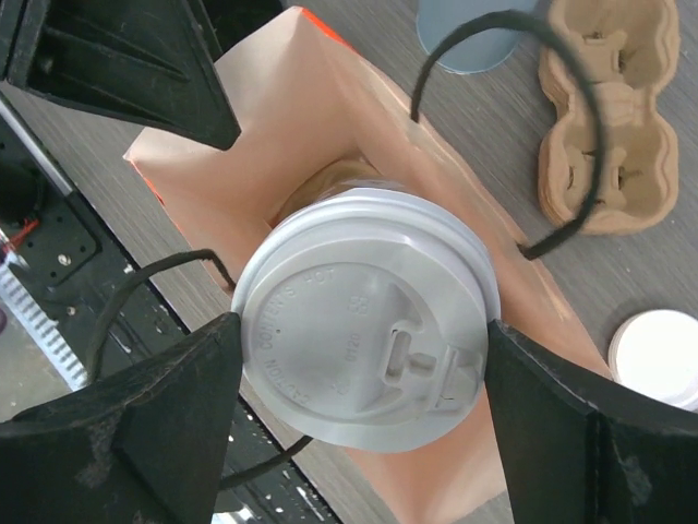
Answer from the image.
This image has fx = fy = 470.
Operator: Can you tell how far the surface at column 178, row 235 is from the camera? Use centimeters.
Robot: I'd say 49.3cm.
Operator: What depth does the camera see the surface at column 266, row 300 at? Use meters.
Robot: I'd say 0.141m.
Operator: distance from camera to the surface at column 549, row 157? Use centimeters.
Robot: It's 38.9cm away.
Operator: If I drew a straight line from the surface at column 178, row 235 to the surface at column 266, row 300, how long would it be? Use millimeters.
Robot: Approximately 385mm.
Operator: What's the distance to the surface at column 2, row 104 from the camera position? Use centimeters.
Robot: Maybe 51.7cm.
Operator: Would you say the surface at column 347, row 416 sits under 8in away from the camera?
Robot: yes
